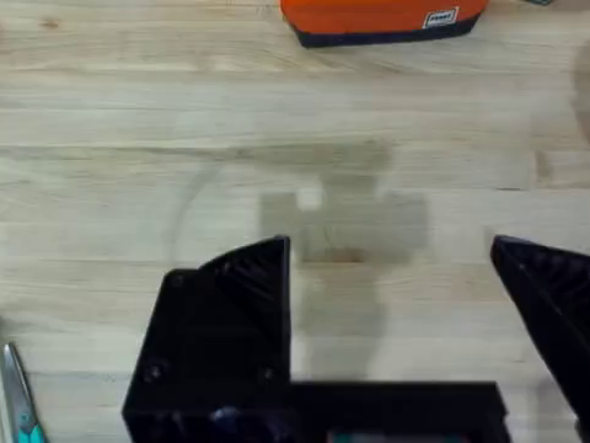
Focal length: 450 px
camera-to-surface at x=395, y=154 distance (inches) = 21.6
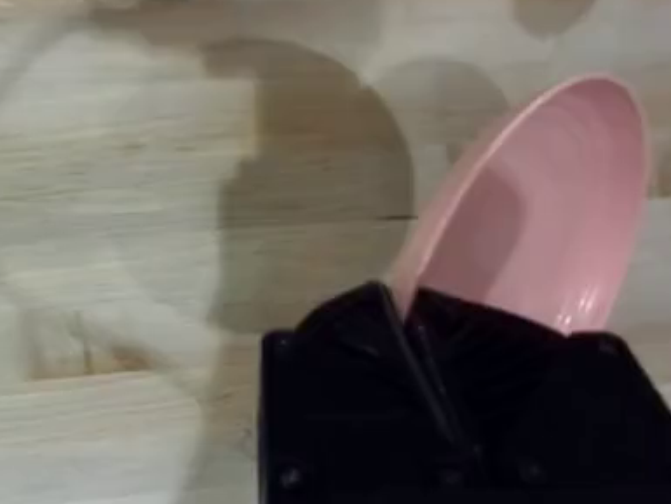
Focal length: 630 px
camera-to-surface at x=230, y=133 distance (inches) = 15.6
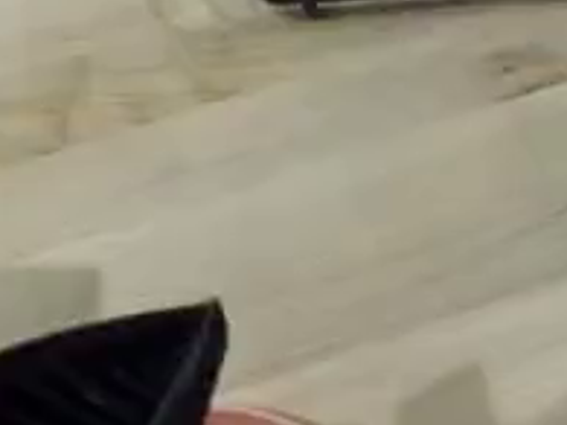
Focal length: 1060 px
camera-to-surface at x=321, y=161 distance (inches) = 20.1
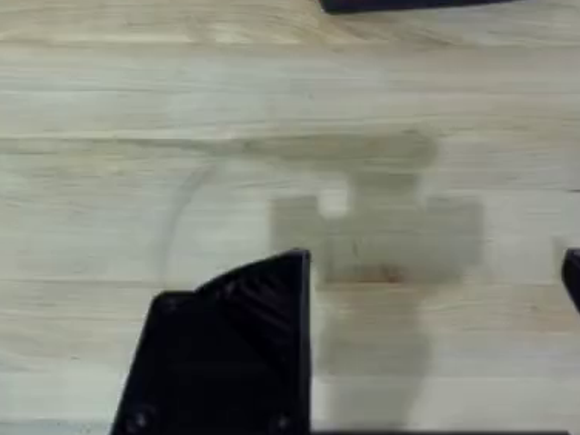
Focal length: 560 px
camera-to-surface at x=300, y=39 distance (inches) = 21.7
